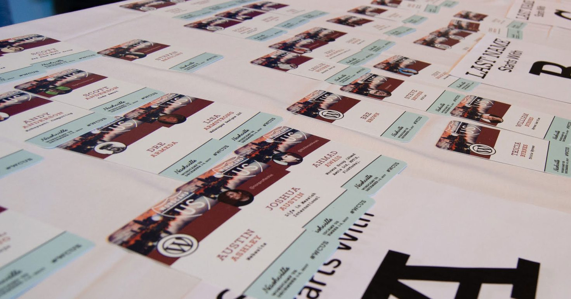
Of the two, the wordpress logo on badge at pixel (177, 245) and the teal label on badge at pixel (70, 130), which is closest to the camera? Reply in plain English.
It's the wordpress logo on badge.

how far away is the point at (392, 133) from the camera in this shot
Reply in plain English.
About 683 millimetres from the camera.

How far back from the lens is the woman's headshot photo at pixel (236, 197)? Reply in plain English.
Around 562 millimetres.

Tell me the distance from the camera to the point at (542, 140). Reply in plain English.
Looks like 682 millimetres.

